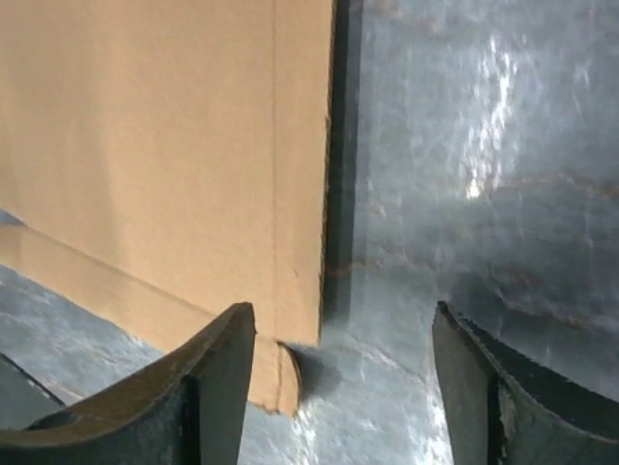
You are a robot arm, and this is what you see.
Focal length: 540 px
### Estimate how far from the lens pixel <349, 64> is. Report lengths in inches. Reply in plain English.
The camera is separated from pixel <349, 64> by 5.8 in.

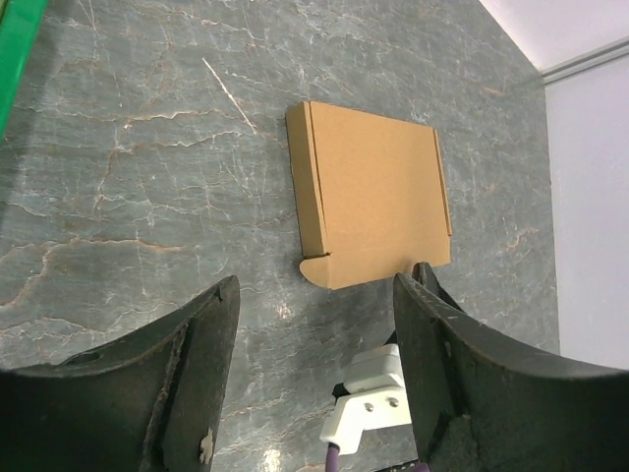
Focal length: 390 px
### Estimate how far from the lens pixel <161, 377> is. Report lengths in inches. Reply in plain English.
The camera is separated from pixel <161, 377> by 3.0 in.

